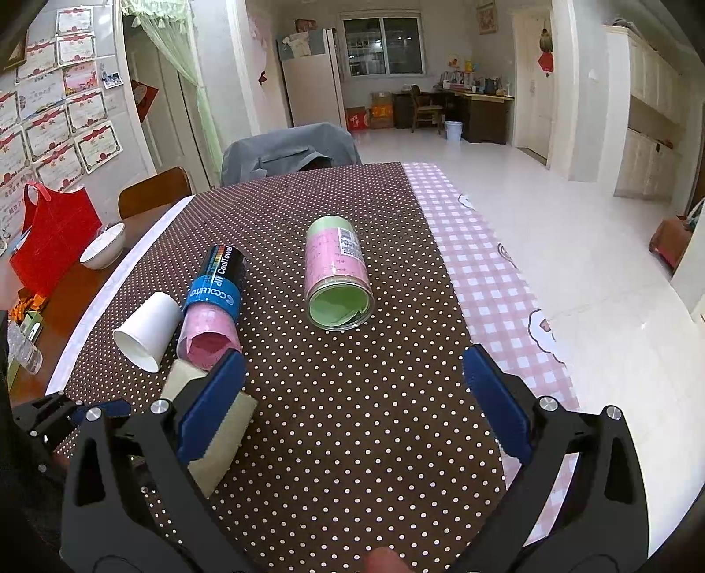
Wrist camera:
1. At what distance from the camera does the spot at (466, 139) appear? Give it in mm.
Close to 3320 millimeters.
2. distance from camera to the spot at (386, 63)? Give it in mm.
3689 millimeters from the camera.
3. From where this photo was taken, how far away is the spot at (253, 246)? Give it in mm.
That's 427 millimeters.
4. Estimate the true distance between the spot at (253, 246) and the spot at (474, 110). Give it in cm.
About 378.4 centimeters.
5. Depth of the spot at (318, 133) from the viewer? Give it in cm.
The depth is 83.8 centimeters.
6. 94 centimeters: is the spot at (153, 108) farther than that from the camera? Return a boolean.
True
